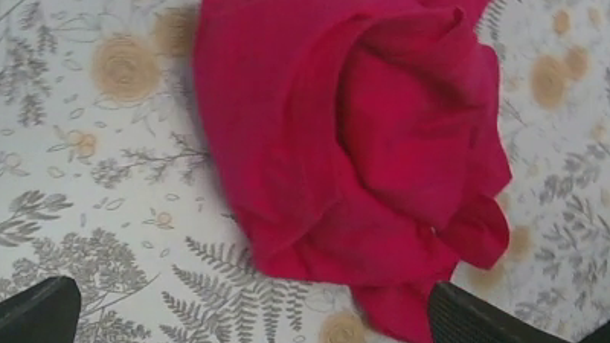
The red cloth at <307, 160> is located 197 mm from the end effector's fingertips.
